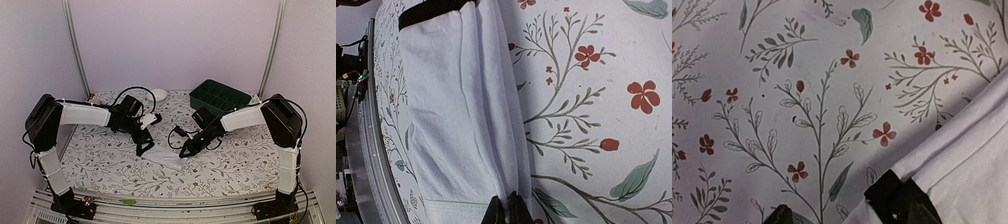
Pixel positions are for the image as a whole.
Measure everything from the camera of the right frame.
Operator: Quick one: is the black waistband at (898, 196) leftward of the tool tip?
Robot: No
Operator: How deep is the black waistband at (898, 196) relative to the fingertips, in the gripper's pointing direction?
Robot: Approximately 22 mm.
